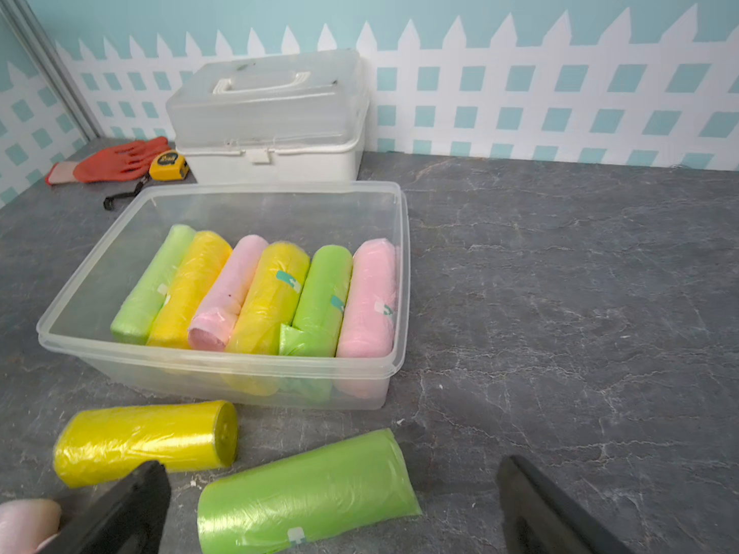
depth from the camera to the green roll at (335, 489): 23 cm
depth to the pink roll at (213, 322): 31 cm
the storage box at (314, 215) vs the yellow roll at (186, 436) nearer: The yellow roll
